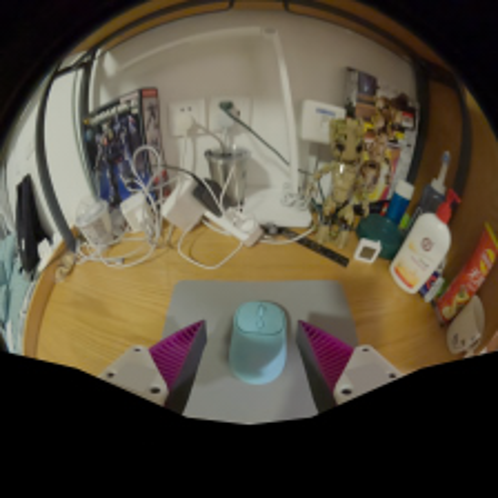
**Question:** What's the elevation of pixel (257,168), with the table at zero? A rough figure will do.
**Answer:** Pixel (257,168) is 3 in above the table.

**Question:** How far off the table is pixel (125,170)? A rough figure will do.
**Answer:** Pixel (125,170) is 5 in above the table.

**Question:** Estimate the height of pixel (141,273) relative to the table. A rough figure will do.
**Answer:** Pixel (141,273) is 0 in above the table.

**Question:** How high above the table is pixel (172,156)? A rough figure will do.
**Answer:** Relative to the table, the height of pixel (172,156) is 5 in.

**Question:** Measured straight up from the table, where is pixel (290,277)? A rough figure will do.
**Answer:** Pixel (290,277) is 0 in above the table.

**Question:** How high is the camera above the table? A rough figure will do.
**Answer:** The lens's height over the table is 10 in.

